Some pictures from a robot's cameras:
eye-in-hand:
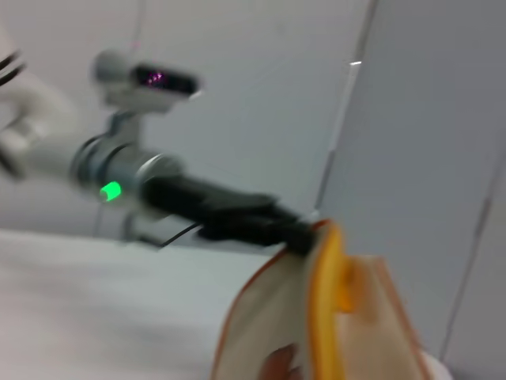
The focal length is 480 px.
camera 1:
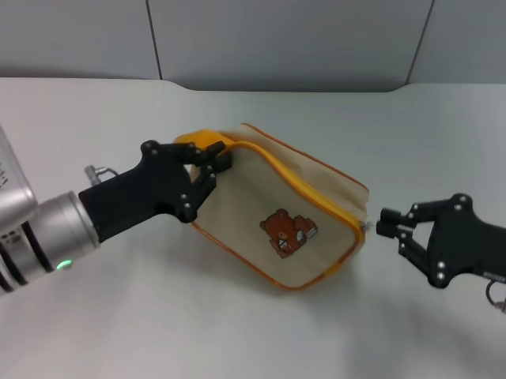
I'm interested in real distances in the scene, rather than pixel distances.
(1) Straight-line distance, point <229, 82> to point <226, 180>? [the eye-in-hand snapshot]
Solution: 0.180 meters
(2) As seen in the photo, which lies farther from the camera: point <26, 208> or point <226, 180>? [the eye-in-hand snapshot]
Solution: Point <226, 180>
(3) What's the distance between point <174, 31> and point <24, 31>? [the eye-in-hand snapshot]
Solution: 0.217 meters
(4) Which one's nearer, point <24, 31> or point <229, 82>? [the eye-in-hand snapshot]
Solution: Point <24, 31>
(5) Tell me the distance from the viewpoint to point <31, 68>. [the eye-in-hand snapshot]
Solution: 0.713 meters
